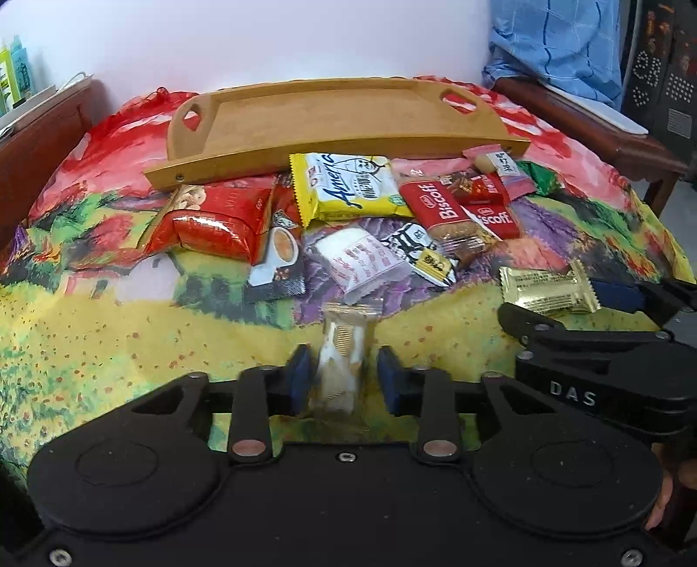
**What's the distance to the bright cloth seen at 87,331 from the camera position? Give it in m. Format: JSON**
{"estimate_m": 0.16}

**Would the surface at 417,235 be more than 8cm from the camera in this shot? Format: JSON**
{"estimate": true}

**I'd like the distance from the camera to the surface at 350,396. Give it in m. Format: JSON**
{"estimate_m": 0.14}

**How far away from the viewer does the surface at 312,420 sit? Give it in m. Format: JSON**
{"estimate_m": 0.14}

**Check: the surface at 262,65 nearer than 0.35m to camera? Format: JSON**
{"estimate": false}

